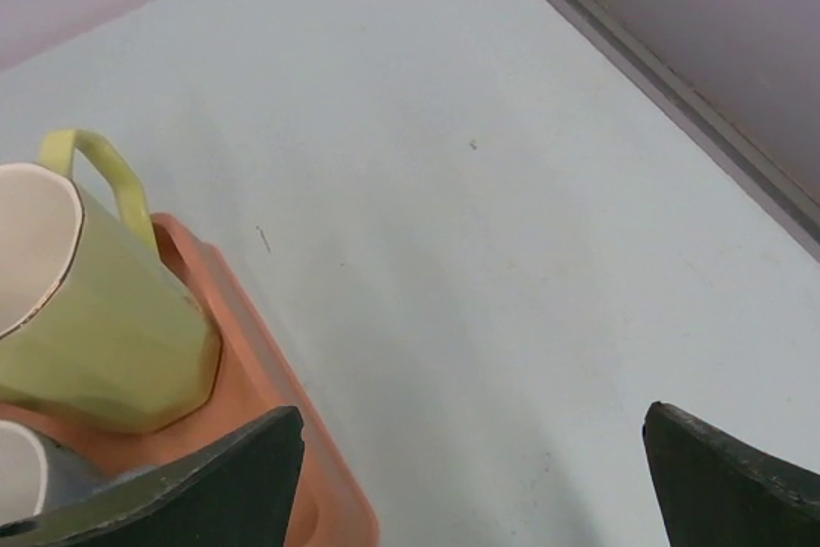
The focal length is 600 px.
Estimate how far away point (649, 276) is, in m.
0.292
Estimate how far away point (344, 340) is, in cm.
30.7
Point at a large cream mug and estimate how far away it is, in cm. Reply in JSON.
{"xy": [100, 341], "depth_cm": 21.6}
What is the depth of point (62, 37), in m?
0.496
